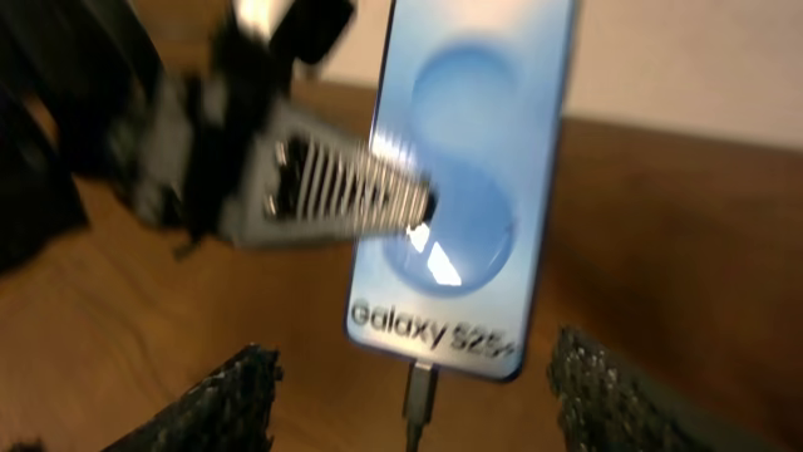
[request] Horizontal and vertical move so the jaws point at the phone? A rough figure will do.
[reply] 2 centimetres to the right; 5 centimetres up
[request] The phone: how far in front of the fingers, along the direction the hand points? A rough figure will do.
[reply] 7 centimetres
